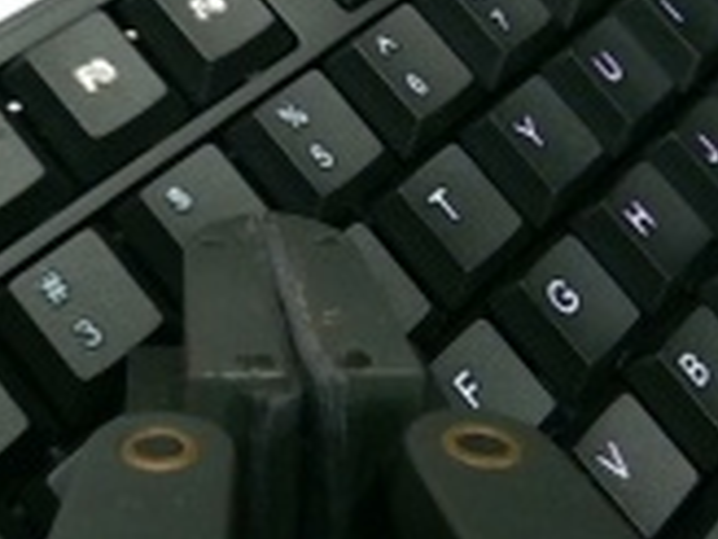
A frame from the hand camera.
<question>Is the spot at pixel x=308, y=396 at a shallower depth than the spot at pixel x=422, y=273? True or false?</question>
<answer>True.</answer>
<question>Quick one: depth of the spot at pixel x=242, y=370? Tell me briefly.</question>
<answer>About 7.6 centimeters.</answer>
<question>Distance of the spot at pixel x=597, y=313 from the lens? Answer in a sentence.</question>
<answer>It's roughly 13.1 centimeters from the lens.</answer>
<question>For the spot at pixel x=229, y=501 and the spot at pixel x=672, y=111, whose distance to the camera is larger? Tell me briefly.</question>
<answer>Probably the spot at pixel x=672, y=111.</answer>
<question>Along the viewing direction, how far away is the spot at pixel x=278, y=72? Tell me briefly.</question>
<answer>Somewhere near 12.6 centimeters.</answer>
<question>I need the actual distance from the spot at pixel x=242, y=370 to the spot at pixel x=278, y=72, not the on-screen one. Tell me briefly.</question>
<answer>About 6.1 centimeters apart.</answer>
